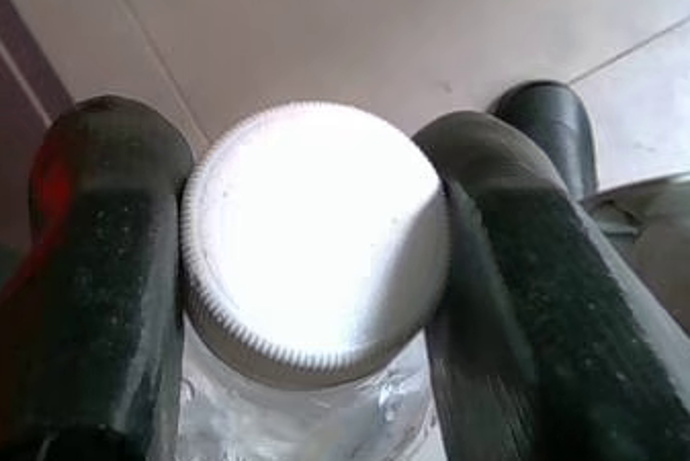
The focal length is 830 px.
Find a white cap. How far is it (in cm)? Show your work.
Location: (314, 226)
Endpoints: (315, 103), (315, 386)
Size in the image = 386 - 103 = 283 px
Real size ~ 2.9 cm
Depth = focal length * real size / size in the image = 830 * 2.9 / 283 = 8.5 cm
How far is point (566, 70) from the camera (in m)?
0.613
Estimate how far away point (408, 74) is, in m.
0.631
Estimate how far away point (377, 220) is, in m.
0.082
